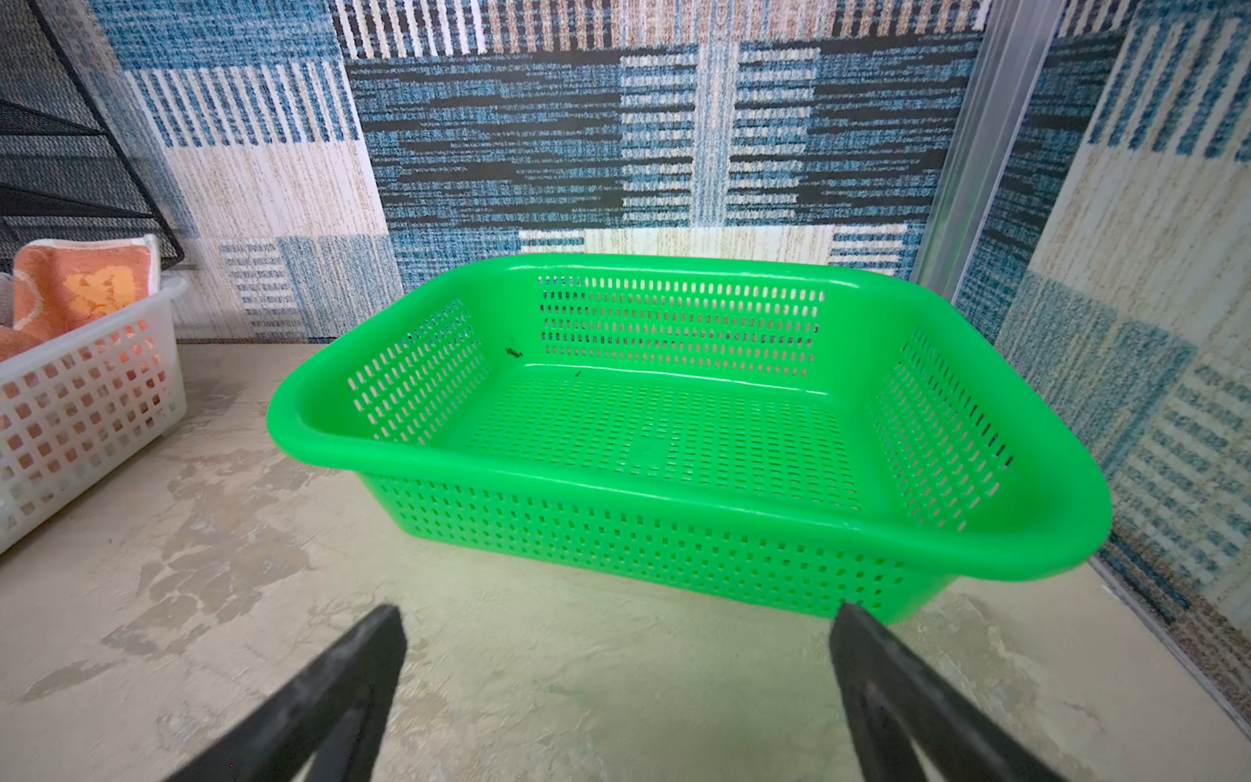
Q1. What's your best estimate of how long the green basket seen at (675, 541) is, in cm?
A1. ~36.6 centimetres

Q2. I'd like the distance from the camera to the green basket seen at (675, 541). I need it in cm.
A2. ~19.2 centimetres

